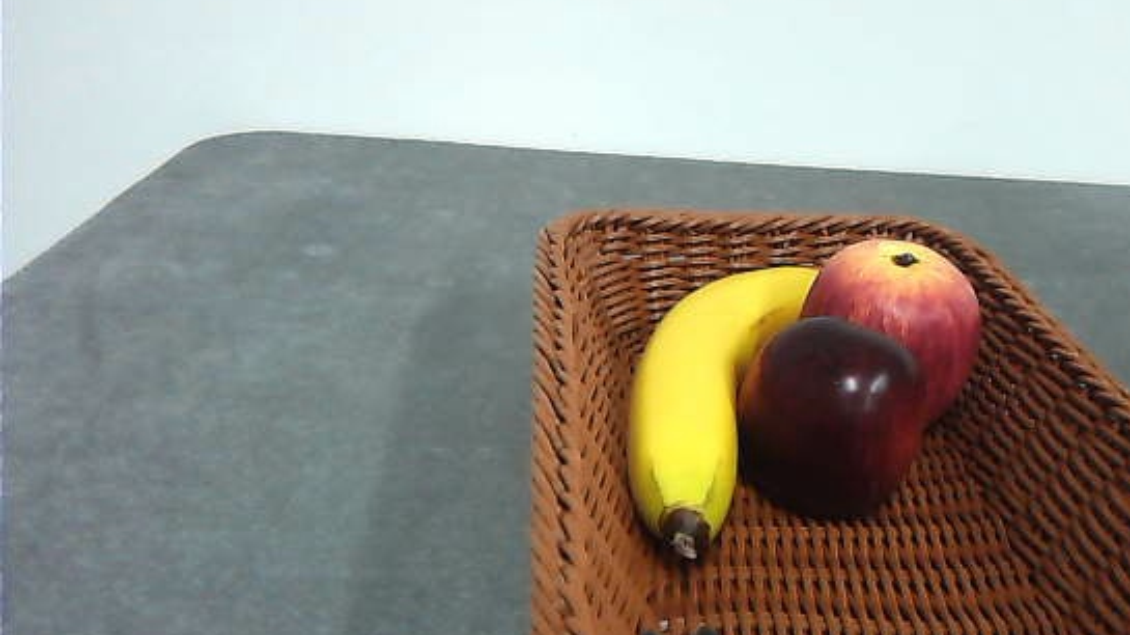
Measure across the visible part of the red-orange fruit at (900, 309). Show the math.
Physical span ≈ 6.5 cm
Endpoints: (839, 254), (968, 370)
Span in the image = √((968 - 839)² + (370 - 254)²) = 173 px
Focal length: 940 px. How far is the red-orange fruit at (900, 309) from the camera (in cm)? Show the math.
Distance = focal length × physical span / span in the image = 940 × 6.5 / 173 = 35.3 cm
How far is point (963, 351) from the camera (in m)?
0.347
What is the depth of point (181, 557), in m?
0.302
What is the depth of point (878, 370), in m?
0.299
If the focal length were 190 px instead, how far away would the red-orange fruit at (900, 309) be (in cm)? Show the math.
Distance = focal length × physical span / span in the image = 190 × 6.5 / 173 = 7.1 cm
